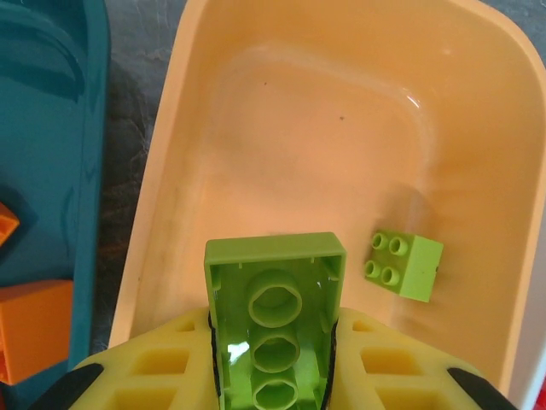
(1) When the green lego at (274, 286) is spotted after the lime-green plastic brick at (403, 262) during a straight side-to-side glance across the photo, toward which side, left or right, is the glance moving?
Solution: left
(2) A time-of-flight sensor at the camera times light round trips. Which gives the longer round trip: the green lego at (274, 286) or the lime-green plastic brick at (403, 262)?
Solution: the lime-green plastic brick
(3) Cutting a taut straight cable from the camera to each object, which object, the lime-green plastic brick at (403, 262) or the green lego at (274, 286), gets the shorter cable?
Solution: the green lego
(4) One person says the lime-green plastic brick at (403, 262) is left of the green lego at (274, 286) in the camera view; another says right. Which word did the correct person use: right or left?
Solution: right
